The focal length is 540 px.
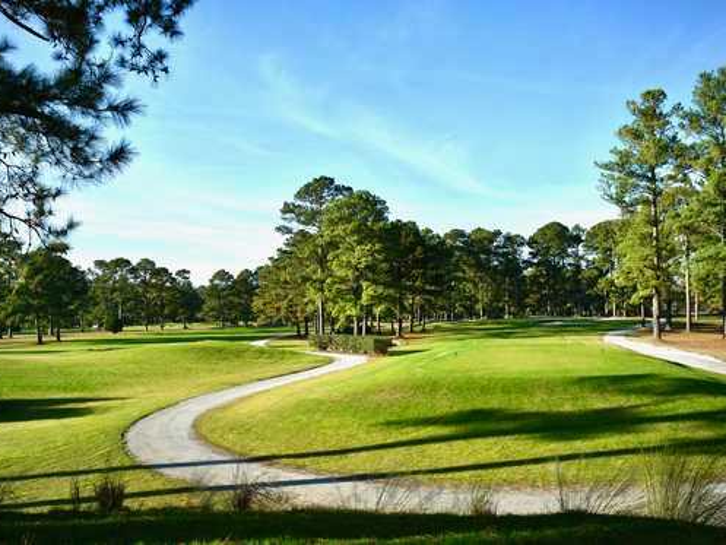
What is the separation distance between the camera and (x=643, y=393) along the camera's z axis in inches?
546

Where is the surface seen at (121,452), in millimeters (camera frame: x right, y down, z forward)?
(-5772, 4302, 12876)

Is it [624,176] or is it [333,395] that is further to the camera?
[624,176]

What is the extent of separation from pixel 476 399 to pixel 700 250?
29137 mm

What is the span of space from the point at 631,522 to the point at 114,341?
198 ft

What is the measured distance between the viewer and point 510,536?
4.62 m

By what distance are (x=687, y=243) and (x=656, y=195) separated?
6.39m

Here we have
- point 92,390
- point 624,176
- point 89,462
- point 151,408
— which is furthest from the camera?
point 624,176

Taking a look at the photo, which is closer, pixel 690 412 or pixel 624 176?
pixel 690 412

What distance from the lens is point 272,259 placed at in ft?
223

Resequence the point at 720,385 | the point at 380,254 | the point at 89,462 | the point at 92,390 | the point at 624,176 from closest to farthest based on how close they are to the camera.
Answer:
the point at 89,462 → the point at 720,385 → the point at 92,390 → the point at 624,176 → the point at 380,254

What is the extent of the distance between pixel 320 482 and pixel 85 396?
17.7 m

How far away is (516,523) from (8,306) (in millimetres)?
62515

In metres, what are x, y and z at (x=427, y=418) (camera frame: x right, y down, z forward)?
(1.61, 3.67, 13.66)

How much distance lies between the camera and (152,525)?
18.1 feet

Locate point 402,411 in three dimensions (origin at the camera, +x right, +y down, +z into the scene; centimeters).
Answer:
(103, 364, 1425)

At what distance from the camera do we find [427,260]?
190ft

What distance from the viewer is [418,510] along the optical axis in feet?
25.0

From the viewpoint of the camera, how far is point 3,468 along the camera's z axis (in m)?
11.8

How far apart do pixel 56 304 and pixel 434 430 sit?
2195 inches

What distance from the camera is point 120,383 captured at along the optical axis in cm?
2739

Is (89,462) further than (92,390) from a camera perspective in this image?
No

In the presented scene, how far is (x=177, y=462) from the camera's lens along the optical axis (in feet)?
39.1
